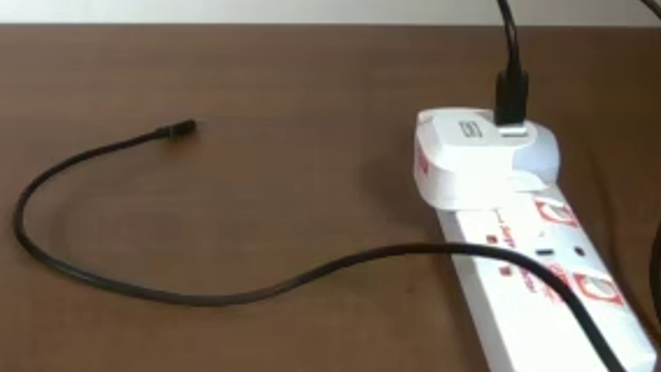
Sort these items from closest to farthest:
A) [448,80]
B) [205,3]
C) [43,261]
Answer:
[43,261] → [448,80] → [205,3]

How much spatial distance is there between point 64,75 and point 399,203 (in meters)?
0.26

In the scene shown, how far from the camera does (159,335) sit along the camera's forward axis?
33.2cm

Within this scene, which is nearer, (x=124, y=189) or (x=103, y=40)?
(x=124, y=189)

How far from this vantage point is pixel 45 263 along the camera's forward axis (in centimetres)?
36.7

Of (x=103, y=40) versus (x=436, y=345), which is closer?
(x=436, y=345)

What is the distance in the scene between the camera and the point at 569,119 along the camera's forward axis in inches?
20.05

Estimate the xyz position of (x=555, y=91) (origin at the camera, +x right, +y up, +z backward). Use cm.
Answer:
(16.4, 6.9, -54.2)

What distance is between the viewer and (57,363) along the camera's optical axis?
1.044 feet

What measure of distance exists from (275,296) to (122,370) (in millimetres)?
75

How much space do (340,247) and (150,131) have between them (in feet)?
0.51

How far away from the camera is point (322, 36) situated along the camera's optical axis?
0.60 m

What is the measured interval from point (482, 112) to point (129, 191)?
194mm

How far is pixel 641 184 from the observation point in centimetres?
44.6

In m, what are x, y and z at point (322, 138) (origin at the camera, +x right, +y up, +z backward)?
(-0.005, 0.030, -0.472)

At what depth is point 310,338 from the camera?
0.34 metres

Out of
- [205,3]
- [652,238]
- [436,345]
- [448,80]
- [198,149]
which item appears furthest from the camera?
[205,3]

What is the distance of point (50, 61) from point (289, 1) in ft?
0.62

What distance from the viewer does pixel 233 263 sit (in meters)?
0.37

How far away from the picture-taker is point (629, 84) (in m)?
0.56

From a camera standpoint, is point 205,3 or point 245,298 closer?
point 245,298

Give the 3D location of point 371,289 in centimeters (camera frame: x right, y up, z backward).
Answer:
(2.0, -4.8, -36.2)

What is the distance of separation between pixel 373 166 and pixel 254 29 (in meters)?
0.21
